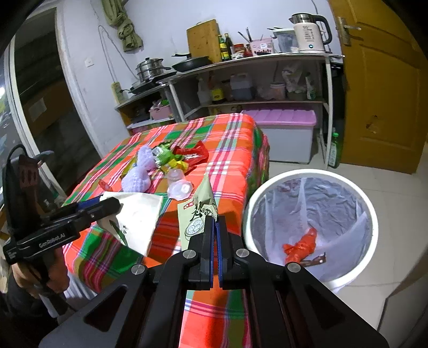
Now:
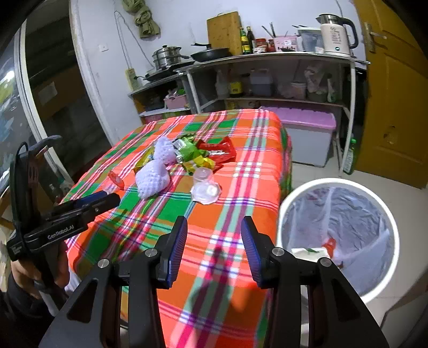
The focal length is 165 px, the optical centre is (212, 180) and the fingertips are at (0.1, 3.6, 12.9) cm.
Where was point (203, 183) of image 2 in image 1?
[177, 183]
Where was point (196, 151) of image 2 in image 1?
[172, 156]
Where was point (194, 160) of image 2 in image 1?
[169, 163]
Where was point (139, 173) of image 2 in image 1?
[124, 179]
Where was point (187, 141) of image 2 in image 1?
[164, 148]
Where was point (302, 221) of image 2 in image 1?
[278, 213]
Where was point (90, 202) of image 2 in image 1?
[84, 208]
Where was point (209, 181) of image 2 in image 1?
[183, 180]
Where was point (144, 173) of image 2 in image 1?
[128, 179]
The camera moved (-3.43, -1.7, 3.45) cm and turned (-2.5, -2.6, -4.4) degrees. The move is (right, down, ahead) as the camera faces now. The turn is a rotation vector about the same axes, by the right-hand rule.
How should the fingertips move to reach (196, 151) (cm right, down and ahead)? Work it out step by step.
Same point in image 1: (172, 156)
Lens distortion: too large to triangulate
Depth: about 29.8 cm
Right of the camera: about -3.1 cm
Down from the camera: about -5.1 cm
Offset = (right, down, depth) - fingertips = (-3.1, -5.1, 29.8) - (0.1, 3.6, 12.9) = (-3.2, -8.7, 16.9) cm
Between the fingers? no
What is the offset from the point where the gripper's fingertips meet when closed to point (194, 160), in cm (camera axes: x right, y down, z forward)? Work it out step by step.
Same point in image 1: (169, 163)
Lens distortion: too large to triangulate
Depth: about 25.8 cm
Right of the camera: about -2.9 cm
Down from the camera: about -3.0 cm
Offset = (right, down, depth) - fingertips = (-2.9, -3.0, 25.8) - (0.1, 3.6, 12.9) = (-3.0, -6.6, 12.9) cm
Between the fingers? no
